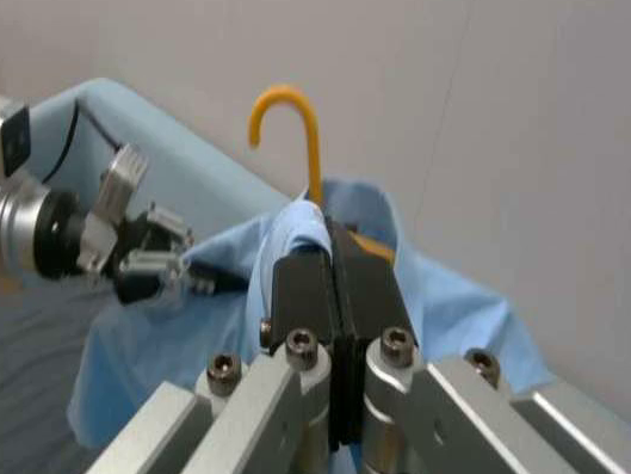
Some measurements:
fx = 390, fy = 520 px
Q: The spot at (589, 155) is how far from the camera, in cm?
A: 55.8 cm or so.
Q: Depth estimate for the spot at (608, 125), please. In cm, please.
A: It's 54.1 cm away.
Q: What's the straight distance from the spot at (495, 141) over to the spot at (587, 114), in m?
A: 0.114 m
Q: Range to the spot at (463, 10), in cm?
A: 61.5 cm from the camera.
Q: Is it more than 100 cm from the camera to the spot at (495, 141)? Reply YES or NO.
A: NO
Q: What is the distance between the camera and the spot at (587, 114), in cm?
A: The spot at (587, 114) sits about 55.2 cm away.
